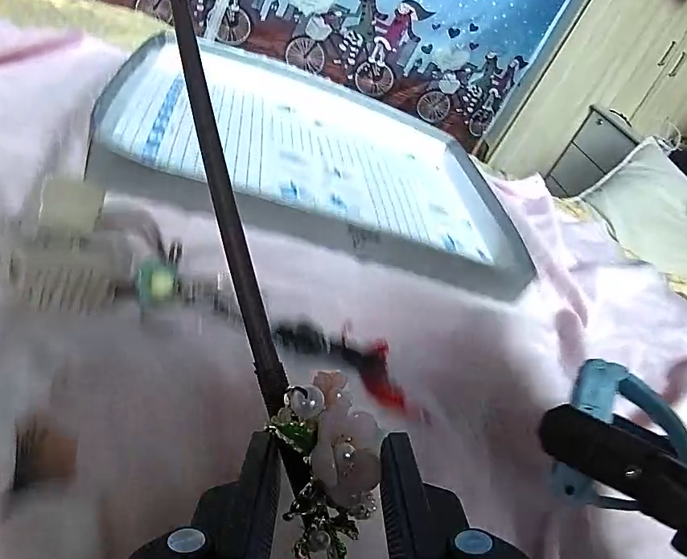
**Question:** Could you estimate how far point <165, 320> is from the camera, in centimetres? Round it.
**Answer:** About 20 centimetres.

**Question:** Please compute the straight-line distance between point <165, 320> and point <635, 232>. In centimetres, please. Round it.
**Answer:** About 95 centimetres.

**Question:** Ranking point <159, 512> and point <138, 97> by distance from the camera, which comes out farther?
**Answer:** Point <138, 97>.

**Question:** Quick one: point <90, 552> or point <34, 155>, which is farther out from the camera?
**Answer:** Point <34, 155>.

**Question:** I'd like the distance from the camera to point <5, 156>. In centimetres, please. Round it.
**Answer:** About 23 centimetres.

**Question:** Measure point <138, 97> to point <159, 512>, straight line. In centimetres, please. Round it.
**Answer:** About 35 centimetres.

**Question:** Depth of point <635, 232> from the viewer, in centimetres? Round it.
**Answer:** About 86 centimetres.

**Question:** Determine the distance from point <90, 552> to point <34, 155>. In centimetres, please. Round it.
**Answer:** About 23 centimetres.

